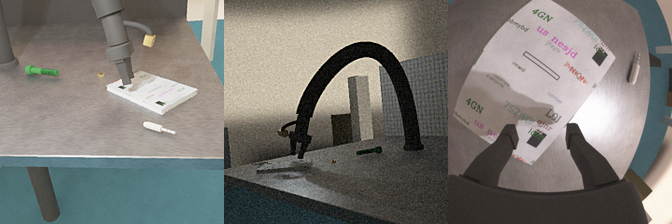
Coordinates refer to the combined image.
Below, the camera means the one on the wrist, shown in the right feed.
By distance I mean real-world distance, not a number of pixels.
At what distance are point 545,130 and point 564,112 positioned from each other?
3.2 cm

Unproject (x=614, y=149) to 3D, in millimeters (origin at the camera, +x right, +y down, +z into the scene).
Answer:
(121, 82, 194)

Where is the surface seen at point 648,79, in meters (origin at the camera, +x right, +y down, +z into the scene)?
(0.204, -0.074, 0.168)

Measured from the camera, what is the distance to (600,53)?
0.111 metres

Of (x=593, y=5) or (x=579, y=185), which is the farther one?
(x=579, y=185)

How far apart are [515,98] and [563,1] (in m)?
0.157

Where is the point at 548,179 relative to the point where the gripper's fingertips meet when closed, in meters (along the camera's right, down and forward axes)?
(-0.001, 0.112, 0.071)

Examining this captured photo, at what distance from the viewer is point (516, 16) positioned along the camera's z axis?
0.238 ft

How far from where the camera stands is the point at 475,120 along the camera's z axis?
0.310 feet

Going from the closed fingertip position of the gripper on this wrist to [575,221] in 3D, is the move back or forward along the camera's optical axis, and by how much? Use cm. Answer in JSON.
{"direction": "back", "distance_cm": 8.0}

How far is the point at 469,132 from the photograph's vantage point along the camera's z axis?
107mm

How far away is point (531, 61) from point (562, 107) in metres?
0.062

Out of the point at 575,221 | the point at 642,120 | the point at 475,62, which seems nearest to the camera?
the point at 575,221

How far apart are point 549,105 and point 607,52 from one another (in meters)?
0.104

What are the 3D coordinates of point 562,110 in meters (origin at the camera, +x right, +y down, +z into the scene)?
(0.003, -0.002, 0.120)

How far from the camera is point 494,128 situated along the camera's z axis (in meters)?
0.104

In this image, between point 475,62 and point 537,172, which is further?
point 537,172

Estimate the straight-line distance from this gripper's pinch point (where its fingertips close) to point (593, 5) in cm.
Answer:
20.9

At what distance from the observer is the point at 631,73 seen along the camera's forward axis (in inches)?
5.63

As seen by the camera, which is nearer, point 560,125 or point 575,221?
point 575,221

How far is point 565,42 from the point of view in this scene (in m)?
0.097

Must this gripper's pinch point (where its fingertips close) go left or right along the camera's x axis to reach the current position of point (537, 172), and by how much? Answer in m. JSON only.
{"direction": "left", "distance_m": 0.020}

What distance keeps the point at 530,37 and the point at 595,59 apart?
0.081 metres

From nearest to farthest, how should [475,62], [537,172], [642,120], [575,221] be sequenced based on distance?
[575,221], [475,62], [537,172], [642,120]

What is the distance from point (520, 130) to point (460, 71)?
117mm

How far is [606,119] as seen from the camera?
0.524 ft

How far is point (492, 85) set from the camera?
0.298ft
